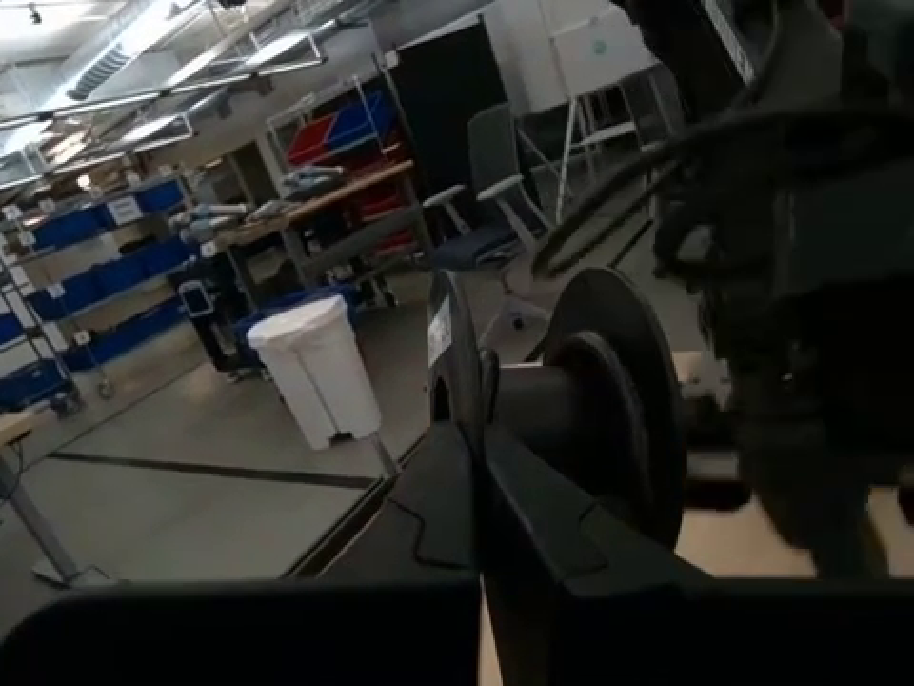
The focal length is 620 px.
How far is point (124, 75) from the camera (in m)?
5.45
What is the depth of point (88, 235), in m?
5.16
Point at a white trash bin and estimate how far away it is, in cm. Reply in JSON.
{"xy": [301, 340], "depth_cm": 260.2}
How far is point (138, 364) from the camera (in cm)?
516.1
